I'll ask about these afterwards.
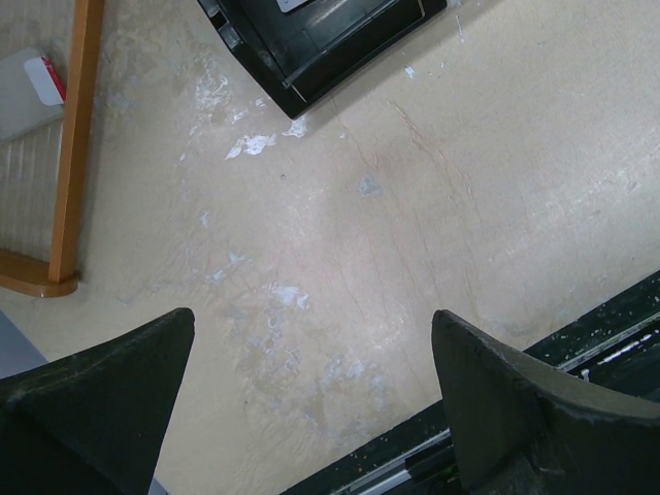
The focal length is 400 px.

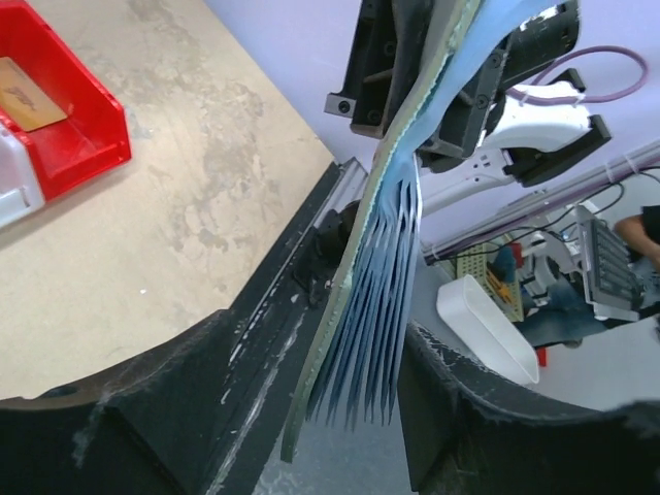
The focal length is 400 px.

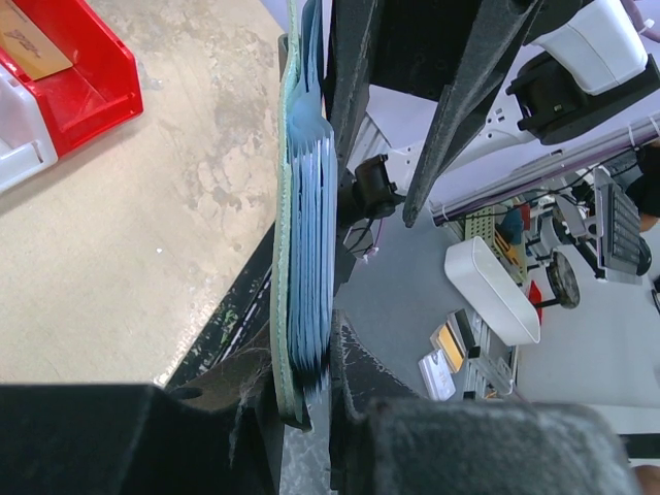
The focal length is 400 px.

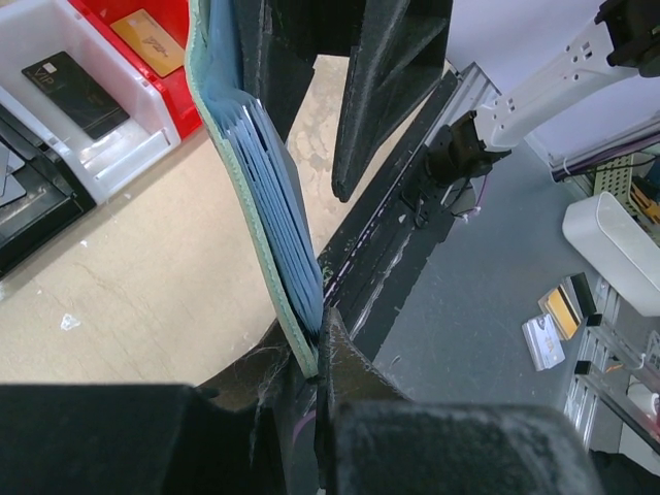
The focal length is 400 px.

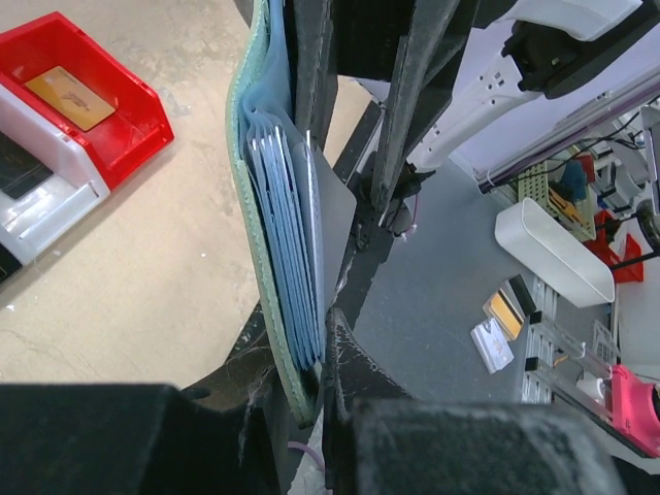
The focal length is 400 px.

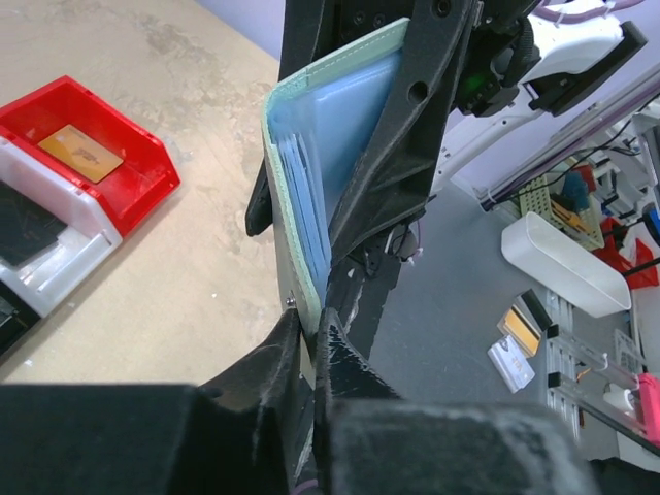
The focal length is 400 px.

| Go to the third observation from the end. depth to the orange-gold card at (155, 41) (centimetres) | 51.7 |
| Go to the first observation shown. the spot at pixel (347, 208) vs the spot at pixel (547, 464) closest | spot at pixel (547, 464) |
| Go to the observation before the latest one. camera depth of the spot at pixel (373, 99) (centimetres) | 86.8 |
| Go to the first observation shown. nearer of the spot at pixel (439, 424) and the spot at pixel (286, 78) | spot at pixel (286, 78) |
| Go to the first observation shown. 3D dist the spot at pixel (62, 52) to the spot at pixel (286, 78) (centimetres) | 19.4 |
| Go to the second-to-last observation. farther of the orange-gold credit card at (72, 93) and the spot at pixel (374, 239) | spot at pixel (374, 239) |
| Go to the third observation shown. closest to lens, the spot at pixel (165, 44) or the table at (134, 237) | table at (134, 237) |
